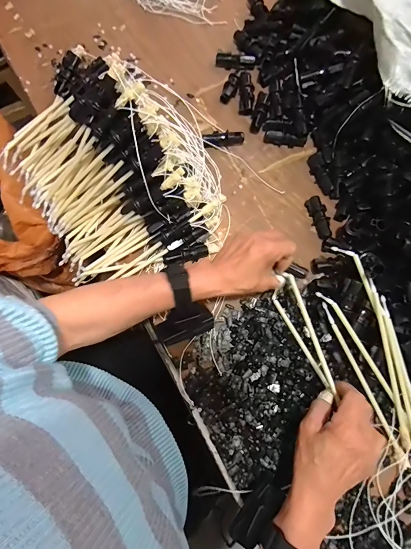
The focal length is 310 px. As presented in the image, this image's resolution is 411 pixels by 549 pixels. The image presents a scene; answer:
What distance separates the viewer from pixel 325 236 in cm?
46.2

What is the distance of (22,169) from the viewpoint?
0.471 meters

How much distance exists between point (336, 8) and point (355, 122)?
0.171m

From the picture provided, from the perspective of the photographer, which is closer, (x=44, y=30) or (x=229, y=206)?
(x=229, y=206)

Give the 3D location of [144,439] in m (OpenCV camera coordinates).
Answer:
(-0.075, 0.201, 0.372)

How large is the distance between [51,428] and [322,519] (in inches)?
10.66

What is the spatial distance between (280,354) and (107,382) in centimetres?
23.5

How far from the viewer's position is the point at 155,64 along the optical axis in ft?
1.793

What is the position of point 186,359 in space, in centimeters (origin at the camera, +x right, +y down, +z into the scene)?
(-2.7, 11.8, 42.4)

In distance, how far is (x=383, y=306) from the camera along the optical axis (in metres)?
0.400

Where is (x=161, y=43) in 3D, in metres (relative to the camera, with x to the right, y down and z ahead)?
(-0.079, -0.409, 0.553)

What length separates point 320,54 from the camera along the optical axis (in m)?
0.464

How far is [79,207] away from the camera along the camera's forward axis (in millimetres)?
446

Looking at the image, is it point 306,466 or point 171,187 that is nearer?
point 306,466

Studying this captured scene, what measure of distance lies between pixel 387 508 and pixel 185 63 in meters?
0.724

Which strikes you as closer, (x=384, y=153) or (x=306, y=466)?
(x=306, y=466)

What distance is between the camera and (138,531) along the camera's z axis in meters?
0.218

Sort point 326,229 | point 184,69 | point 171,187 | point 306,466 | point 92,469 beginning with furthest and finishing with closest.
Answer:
point 184,69 > point 326,229 > point 171,187 > point 306,466 > point 92,469

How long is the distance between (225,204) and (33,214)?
1.349ft

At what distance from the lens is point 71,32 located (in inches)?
21.66

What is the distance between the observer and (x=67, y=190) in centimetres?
44.4

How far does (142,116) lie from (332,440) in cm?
41.4

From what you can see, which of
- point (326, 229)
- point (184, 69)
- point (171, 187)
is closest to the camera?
point (171, 187)
